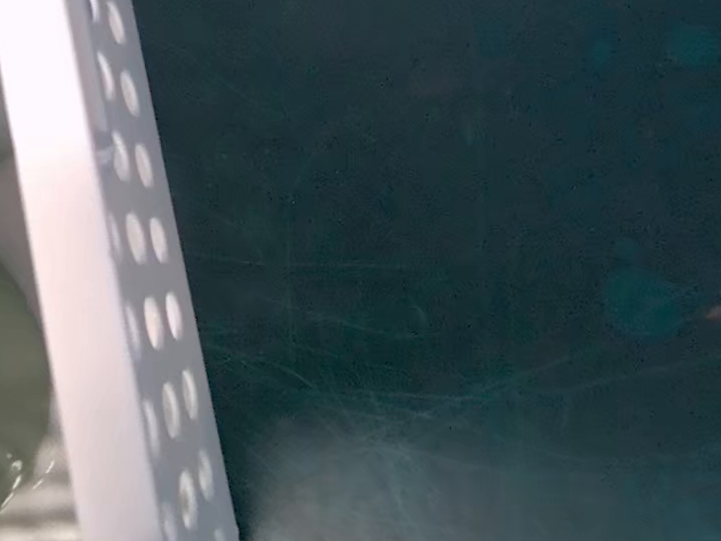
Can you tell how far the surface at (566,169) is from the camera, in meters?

0.157 meters

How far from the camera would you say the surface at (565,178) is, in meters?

0.157 meters

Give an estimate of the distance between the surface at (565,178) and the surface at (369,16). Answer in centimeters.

5.1 centimeters

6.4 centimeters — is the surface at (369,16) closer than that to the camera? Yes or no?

no

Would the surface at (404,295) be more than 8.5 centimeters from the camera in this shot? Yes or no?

yes

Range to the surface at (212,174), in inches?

6.2 inches

